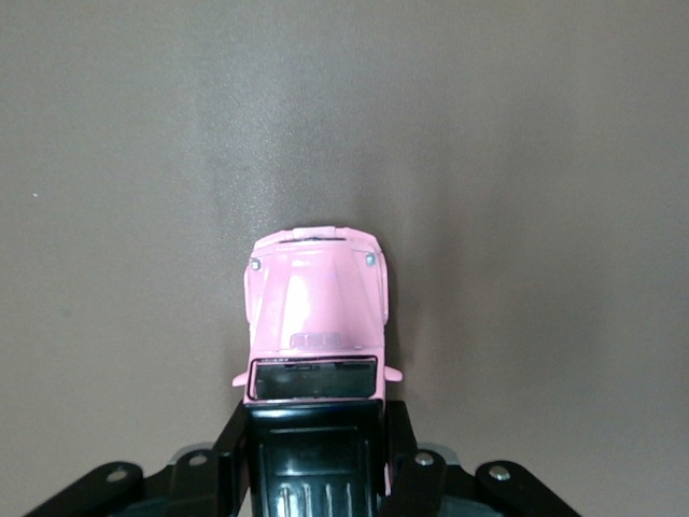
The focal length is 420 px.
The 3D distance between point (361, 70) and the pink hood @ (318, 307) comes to 8.8cm.
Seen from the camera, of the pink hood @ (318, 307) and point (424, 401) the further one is point (424, 401).
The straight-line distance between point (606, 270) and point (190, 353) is 16.8cm.
